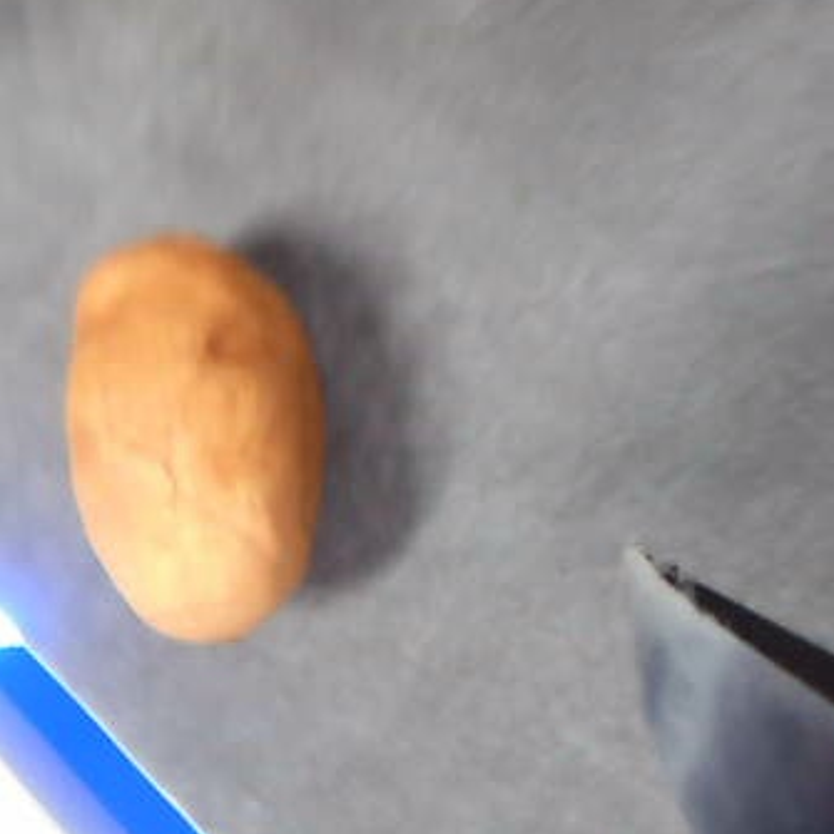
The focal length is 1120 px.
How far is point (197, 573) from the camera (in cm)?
24.0
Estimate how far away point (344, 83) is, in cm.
29.1
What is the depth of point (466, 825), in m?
0.264
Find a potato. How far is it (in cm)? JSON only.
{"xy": [195, 402], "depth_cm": 24.0}
